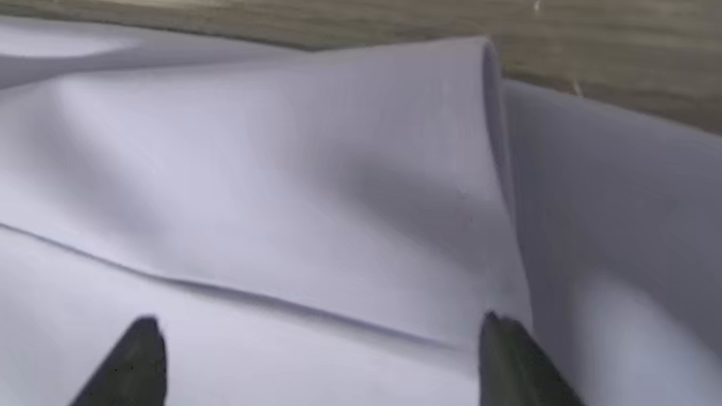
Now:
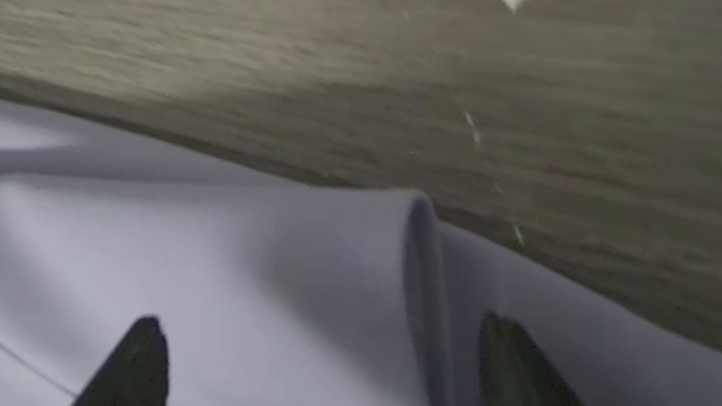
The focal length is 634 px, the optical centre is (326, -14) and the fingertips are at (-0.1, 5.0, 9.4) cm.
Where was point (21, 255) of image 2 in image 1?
[85, 142]
